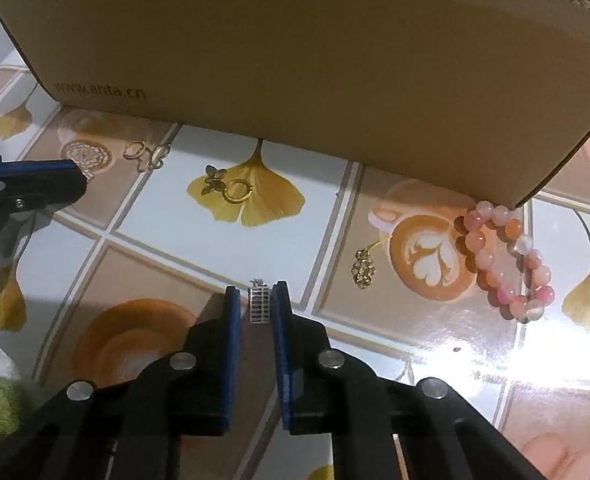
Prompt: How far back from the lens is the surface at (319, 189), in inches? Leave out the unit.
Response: 6.0

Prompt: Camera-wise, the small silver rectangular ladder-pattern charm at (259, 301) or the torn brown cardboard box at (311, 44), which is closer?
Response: torn brown cardboard box

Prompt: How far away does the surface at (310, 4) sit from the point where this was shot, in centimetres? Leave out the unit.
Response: 8.5

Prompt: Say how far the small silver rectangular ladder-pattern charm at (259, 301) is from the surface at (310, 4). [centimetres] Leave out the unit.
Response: 10.7

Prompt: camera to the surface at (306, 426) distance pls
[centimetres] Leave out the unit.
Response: 6.8

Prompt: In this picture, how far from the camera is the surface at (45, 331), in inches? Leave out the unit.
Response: 4.7

